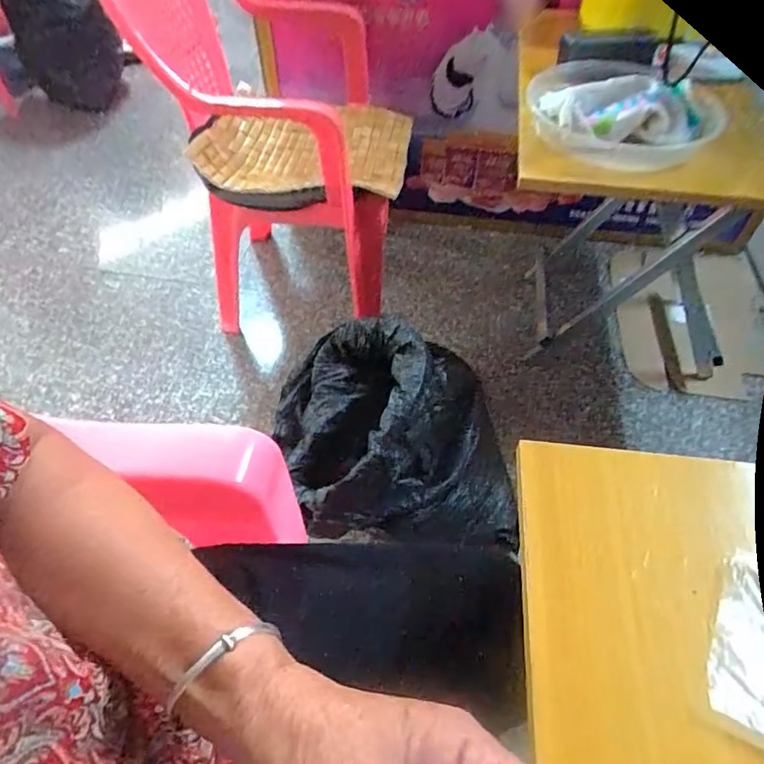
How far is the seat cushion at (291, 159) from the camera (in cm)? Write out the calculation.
Opposite edges: (185, 153), (411, 138)
True size: about 41.7 cm
Size in the image = sqrt((411 - 185)^2 + (153 - 138)^2) = 226 px
Focal length: about 530 px
Distance = focal length * true size / size in the image = 530 * 41.7 / 226 = 97.8 cm
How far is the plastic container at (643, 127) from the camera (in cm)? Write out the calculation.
Opposite edges: (525, 93), (726, 126)
True size: about 25.3 cm
Size in the image = sqrt((726 - 525)^2 + (126 - 93)^2) = 204 px
Distance = focal length * true size / size in the image = 530 * 25.3 / 204 = 65.7 cm
